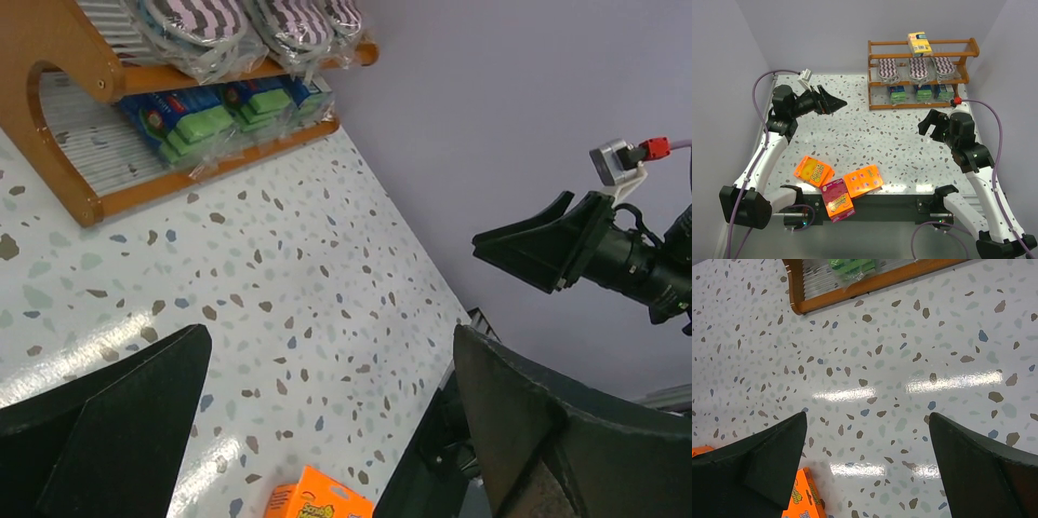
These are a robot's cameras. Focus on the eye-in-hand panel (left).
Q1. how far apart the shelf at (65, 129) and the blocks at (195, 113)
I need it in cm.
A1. about 13.3 centimeters

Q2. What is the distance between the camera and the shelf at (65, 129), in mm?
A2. about 438 millimeters

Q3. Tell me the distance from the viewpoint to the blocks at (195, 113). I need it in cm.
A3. about 46.1 centimeters

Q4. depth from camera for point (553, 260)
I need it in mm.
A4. about 392 millimeters

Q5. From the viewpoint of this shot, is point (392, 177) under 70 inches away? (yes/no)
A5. yes

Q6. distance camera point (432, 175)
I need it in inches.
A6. about 32.6 inches

